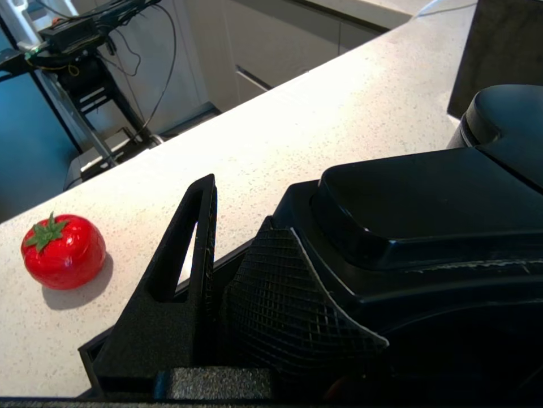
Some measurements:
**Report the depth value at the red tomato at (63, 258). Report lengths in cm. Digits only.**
33.6

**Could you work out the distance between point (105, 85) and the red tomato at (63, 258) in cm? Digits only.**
97.3

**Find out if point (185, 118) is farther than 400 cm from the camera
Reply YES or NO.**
NO

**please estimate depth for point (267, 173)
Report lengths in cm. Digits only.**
47.3

